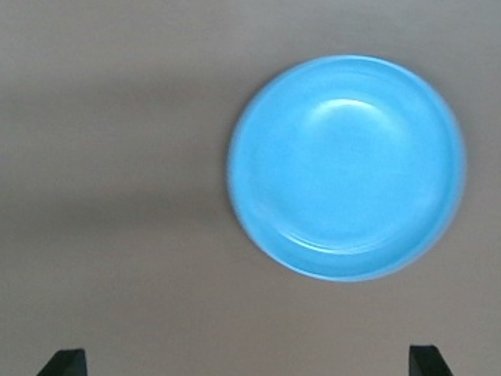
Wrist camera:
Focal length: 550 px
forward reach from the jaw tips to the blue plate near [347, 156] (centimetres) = 32.0
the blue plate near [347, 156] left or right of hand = right
